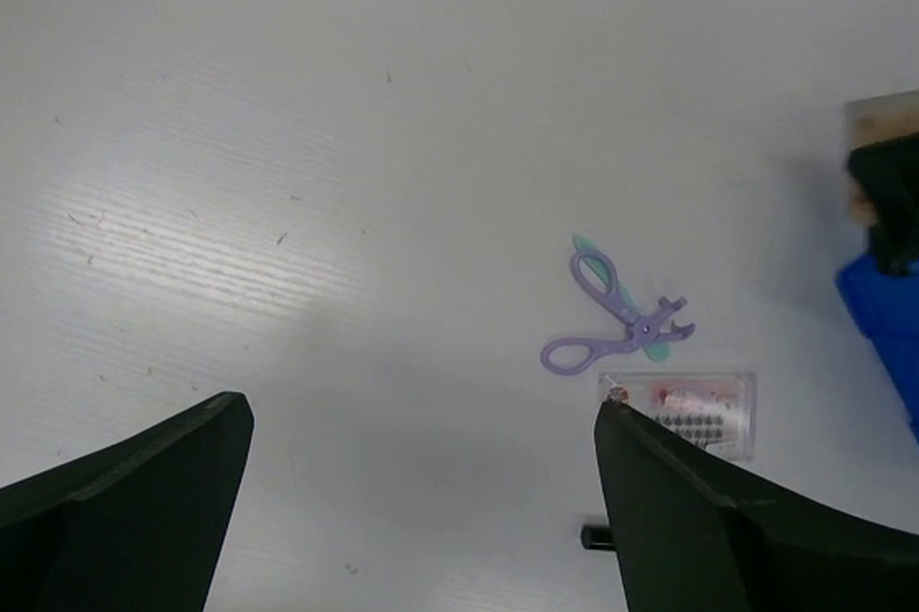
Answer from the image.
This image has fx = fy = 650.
What's the distance from the claw tips to the blue bin at 913,317? Round it.
17 inches in a straight line.
